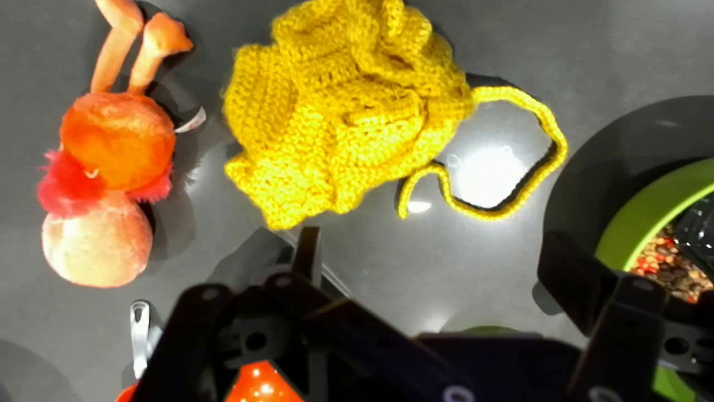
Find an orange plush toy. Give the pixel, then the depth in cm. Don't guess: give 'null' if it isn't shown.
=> (114, 140), 28.1 cm
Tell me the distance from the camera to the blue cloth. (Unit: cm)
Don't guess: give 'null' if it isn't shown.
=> null
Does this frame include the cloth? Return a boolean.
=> True
